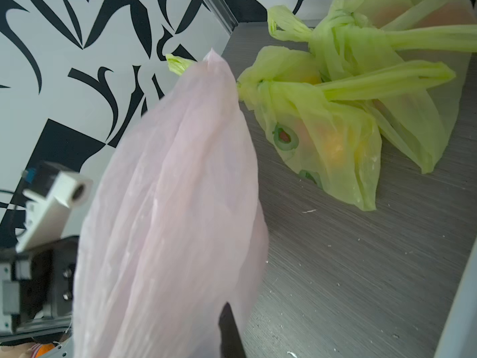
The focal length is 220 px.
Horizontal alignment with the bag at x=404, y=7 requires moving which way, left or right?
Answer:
right
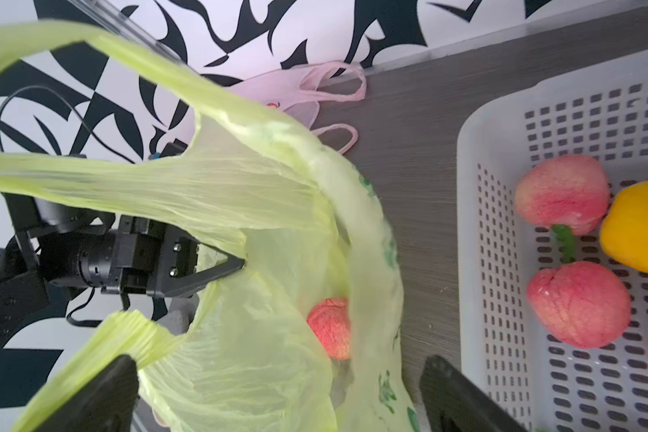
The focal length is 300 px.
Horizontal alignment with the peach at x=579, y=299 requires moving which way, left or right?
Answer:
right
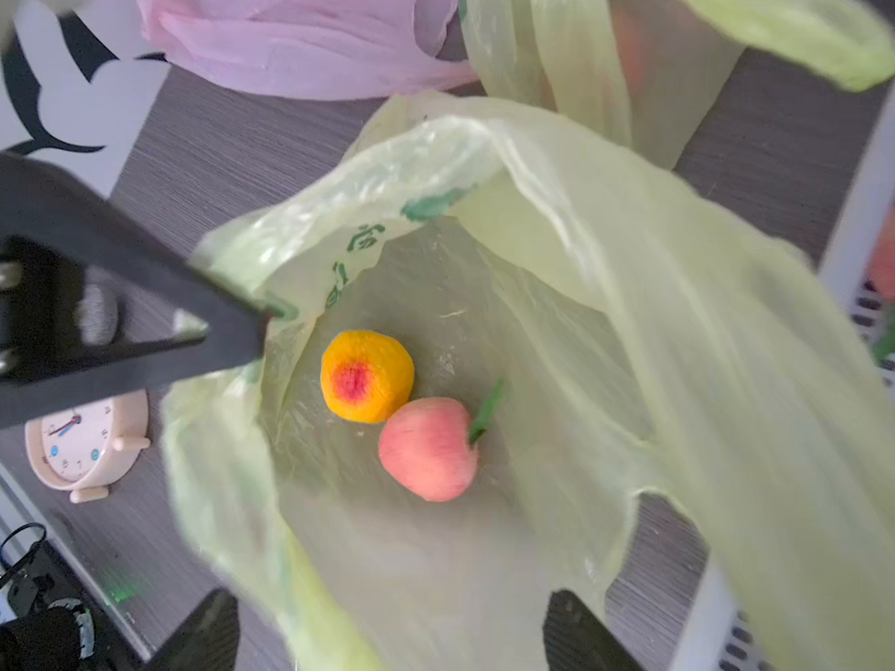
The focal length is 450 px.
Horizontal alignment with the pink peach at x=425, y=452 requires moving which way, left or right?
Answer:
right
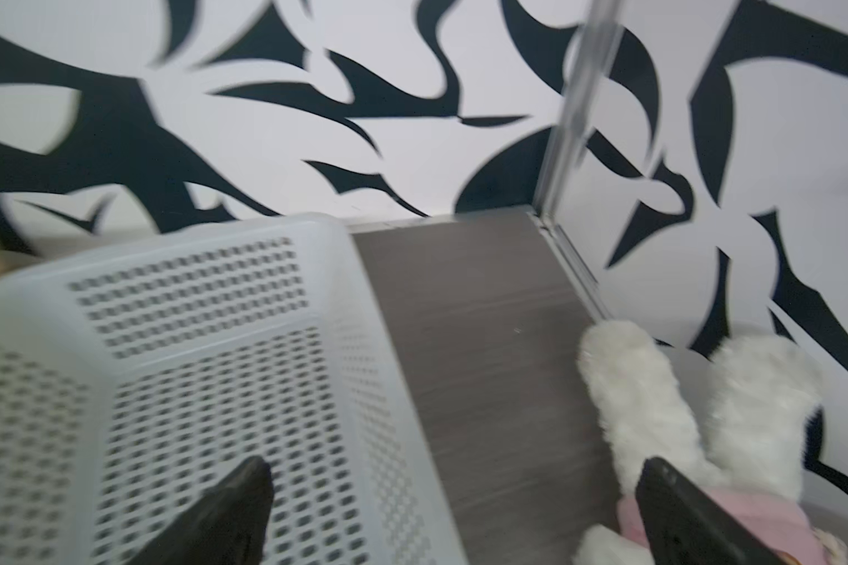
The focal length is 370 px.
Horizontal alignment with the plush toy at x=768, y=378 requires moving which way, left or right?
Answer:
right
